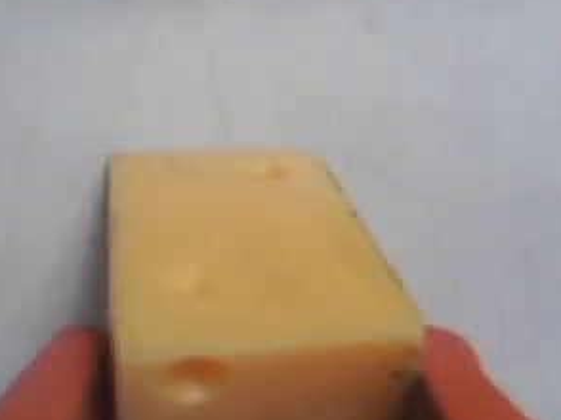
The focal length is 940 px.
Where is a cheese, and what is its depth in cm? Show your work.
Location: (268, 331)
Edges: (117, 395), (411, 378)
Span in the image = √((411 - 117)² + (395 - 378)²) = 294 px
Actual span ≈ 3.2 cm
Distance = focal length × actual span / span in the image = 940 × 3.2 / 294 = 10.2 cm
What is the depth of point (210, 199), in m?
0.127
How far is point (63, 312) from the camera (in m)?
0.144
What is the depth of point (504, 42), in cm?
15.8
